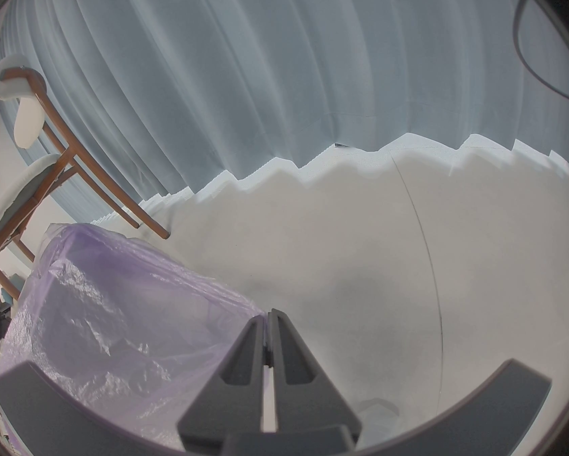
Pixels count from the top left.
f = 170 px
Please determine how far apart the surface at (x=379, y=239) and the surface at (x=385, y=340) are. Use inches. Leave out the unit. 6.1
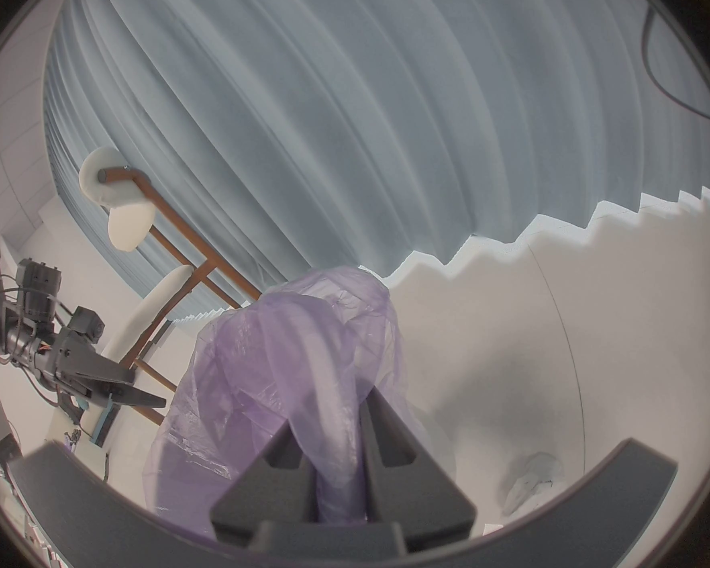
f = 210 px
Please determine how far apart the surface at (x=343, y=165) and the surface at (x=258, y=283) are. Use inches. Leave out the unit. 27.0
